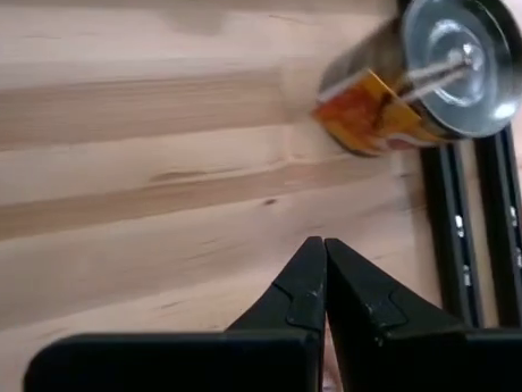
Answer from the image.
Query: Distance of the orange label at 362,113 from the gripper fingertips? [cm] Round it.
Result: I estimate 12 centimetres.
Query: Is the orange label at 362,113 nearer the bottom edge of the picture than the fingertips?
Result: No.
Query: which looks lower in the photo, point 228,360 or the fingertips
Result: Point 228,360 is lower in the photo.
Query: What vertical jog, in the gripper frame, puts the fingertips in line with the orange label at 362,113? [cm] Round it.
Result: Move 2 centimetres up.
